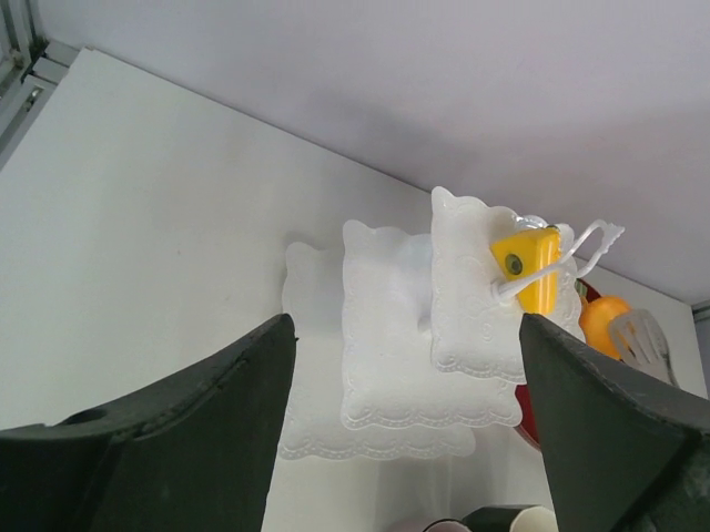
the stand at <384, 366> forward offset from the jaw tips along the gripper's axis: 130 mm.
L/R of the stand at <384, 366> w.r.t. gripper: Left.
